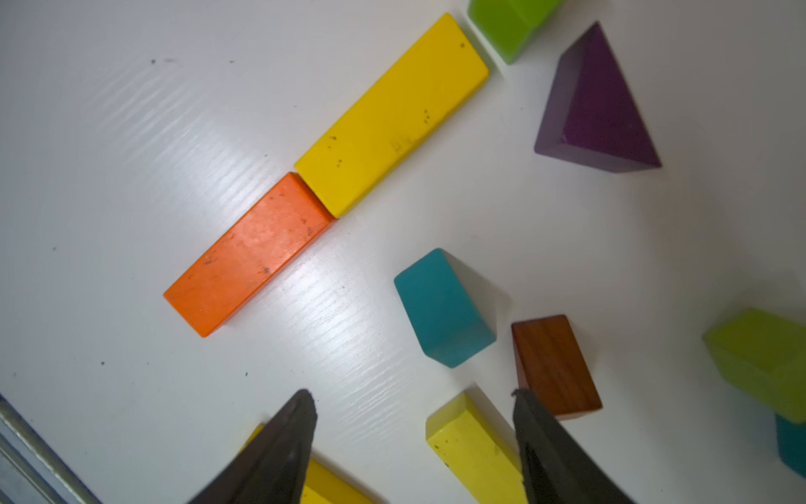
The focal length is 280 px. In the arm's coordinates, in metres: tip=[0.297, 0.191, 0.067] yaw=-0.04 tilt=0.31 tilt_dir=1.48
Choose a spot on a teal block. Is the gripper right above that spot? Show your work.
Teal block: pixel (451, 329)
Going straight down, the gripper lands at: (409, 326)
Error right in the image ≈ 0.019 m
Error up in the image ≈ 0.011 m
Image right, in the arm's axes = (cos(yaw), sin(yaw)) = (cos(-0.04), sin(-0.04)) = (0.999, -0.040)
Image up, in the arm's axes = (-sin(yaw), cos(yaw)) = (0.040, 0.999)
Move = error right * image right + error up * image up = 0.019 * (0.999, -0.040) + 0.011 * (0.040, 0.999) = (0.019, 0.010) m
New position = tip + move = (0.297, 0.191) + (0.019, 0.010) = (0.316, 0.201) m
Distance to move = sqrt(0.019^2 + 0.010^2) = 0.021 m
Lined up (within 0.02 m)? 0.021 >= 0.02, so no
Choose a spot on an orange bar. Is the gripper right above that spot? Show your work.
Orange bar: pixel (286, 219)
Going straight down, the gripper lands at: (409, 326)
Error right in the image ≈ -0.059 m
Error up in the image ≈ 0.056 m
Image right, in the arm's axes = (cos(yaw), sin(yaw)) = (cos(-0.04), sin(-0.04)) = (0.999, -0.040)
Image up, in the arm's axes = (-sin(yaw), cos(yaw)) = (0.040, 0.999)
Move = error right * image right + error up * image up = -0.059 * (0.999, -0.040) + 0.056 * (0.040, 0.999) = (-0.057, 0.058) m
New position = tip + move = (0.297, 0.191) + (-0.057, 0.058) = (0.240, 0.249) m
Distance to move = sqrt((-0.057)^2 + 0.058^2) = 0.081 m
Lined up (within 0.02 m)? 0.081 >= 0.02, so no
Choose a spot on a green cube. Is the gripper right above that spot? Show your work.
Green cube: pixel (740, 352)
Going straight down, the gripper lands at: (409, 326)
Error right in the image ≈ 0.156 m
Error up in the image ≈ -0.002 m
Image right, in the arm's axes = (cos(yaw), sin(yaw)) = (cos(-0.04), sin(-0.04)) = (0.999, -0.040)
Image up, in the arm's axes = (-sin(yaw), cos(yaw)) = (0.040, 0.999)
Move = error right * image right + error up * image up = 0.156 * (0.999, -0.040) + (-0.002) * (0.040, 0.999) = (0.156, -0.008) m
New position = tip + move = (0.297, 0.191) + (0.156, -0.008) = (0.453, 0.183) m
Distance to move = sqrt(0.156^2 + (-0.008)^2) = 0.156 m
Lined up (within 0.02 m)? 0.156 >= 0.02, so no
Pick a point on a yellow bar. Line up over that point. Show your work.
Yellow bar: pixel (440, 70)
Going straight down, the gripper lands at: (409, 326)
Error right in the image ≈ 0.012 m
Error up in the image ≈ 0.117 m
Image right, in the arm's axes = (cos(yaw), sin(yaw)) = (cos(-0.04), sin(-0.04)) = (0.999, -0.040)
Image up, in the arm's axes = (-sin(yaw), cos(yaw)) = (0.040, 0.999)
Move = error right * image right + error up * image up = 0.012 * (0.999, -0.040) + 0.117 * (0.040, 0.999) = (0.017, 0.116) m
New position = tip + move = (0.297, 0.191) + (0.017, 0.116) = (0.314, 0.307) m
Distance to move = sqrt(0.017^2 + 0.116^2) = 0.117 m
Lined up already (within 0.02 m)? 0.117 >= 0.02, so no
